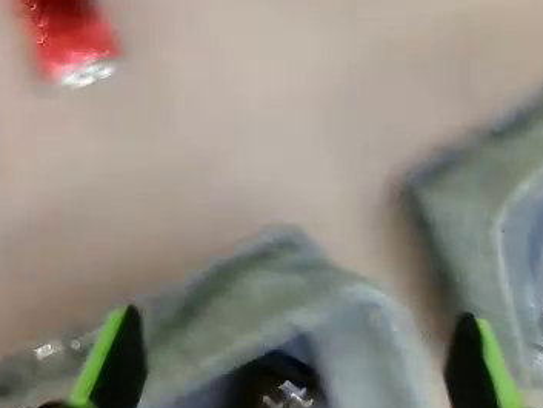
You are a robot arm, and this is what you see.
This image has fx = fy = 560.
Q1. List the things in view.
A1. Red can, blue-grey denim-like fabric, green and black gripper fingers

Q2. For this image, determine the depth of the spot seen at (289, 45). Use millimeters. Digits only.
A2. 364

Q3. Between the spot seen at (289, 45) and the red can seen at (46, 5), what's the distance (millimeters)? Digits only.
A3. 161

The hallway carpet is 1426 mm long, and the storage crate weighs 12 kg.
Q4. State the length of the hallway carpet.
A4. 1426 mm

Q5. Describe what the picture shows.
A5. A blurry view from a gripper with green and black fingers shows faded blue-grey fabric and part of a red can on a plain beige surface.

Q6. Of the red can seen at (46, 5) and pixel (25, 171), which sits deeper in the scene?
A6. pixel (25, 171)

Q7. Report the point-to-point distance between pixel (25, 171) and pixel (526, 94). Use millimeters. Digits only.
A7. 381

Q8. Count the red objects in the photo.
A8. There is one red object.

